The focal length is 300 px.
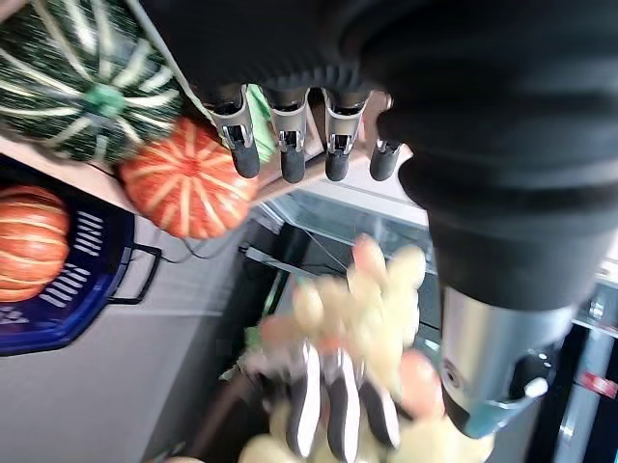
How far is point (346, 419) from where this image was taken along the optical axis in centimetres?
13.3

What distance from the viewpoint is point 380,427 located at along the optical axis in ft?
0.459

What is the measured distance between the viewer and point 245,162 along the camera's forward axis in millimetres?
164

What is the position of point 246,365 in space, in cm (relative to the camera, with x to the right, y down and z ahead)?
(-3.4, 5.8, 15.2)

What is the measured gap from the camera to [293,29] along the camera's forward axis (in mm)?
63

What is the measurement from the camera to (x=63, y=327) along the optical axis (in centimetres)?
59.6

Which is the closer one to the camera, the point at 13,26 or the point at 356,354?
the point at 356,354

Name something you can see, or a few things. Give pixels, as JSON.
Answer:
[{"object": "orange pumpkin", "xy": [189, 189]}]

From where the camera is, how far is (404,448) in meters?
0.141

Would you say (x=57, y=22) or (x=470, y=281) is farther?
(x=57, y=22)

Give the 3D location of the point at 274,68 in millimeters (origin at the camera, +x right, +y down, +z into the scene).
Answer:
(-10, -47, 78)

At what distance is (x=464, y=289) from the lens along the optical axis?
2.62 inches

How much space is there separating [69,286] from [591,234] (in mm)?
815

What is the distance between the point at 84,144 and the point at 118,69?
0.108 meters

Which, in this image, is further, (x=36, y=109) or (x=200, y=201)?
(x=200, y=201)

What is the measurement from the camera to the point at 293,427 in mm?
128

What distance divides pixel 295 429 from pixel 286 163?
0.440ft

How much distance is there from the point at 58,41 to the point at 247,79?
36.4 centimetres
